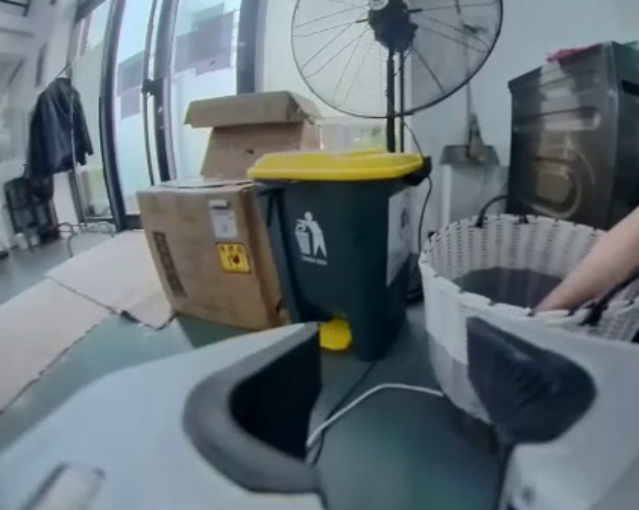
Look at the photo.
Prompt: How long would a straight line from the standing fan seen at x=399, y=14 to pixel x=366, y=368 be?
Response: 111.4 centimetres

Prompt: The basket seen at x=519, y=257 is how far from the camera?
Response: 41.2 centimetres

Prompt: Need to know the nearer one: the standing fan seen at x=399, y=14 or pixel x=457, y=103.
Response: the standing fan seen at x=399, y=14

Prompt: If I'm looking through this camera, how far away is pixel x=495, y=360?
Response: 7.7 centimetres

Prompt: i need the depth for pixel x=319, y=113
Response: 105.3 centimetres

Prompt: Between pixel x=366, y=368 and pixel x=418, y=116, which is at greater depth?
Response: pixel x=418, y=116

